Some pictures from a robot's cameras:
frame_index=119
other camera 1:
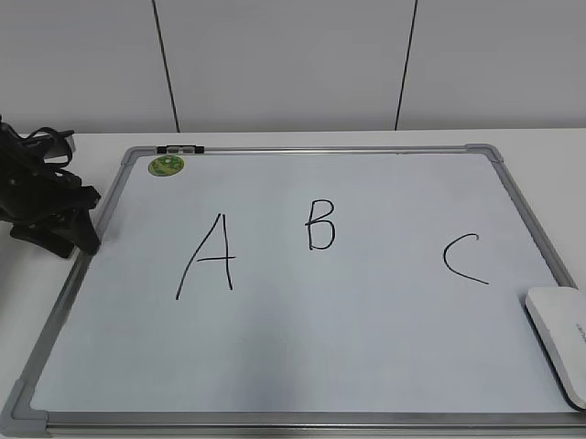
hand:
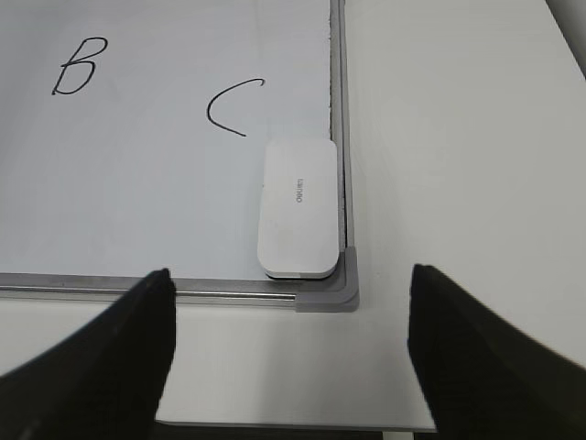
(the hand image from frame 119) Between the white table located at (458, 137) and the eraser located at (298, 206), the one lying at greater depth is the white table.
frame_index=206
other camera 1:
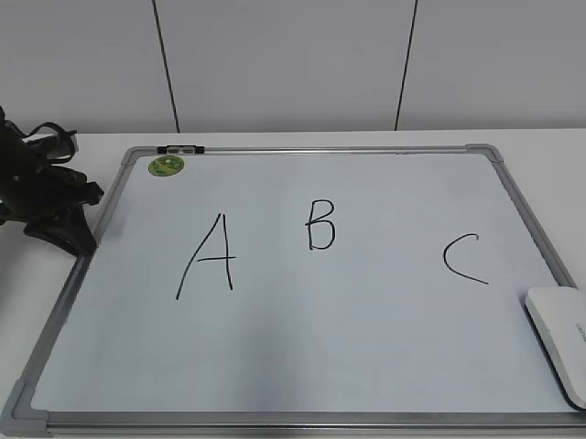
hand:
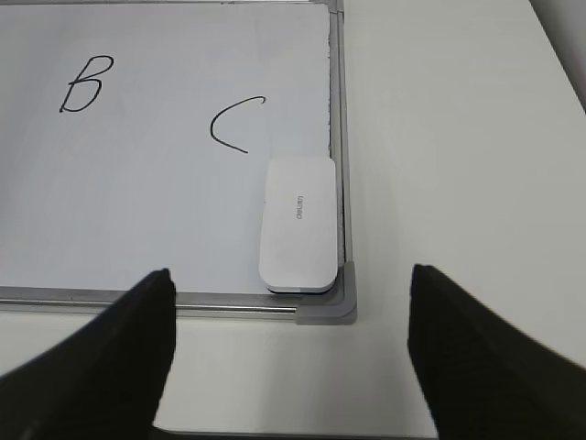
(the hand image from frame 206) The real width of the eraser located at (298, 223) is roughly 6 centimeters.
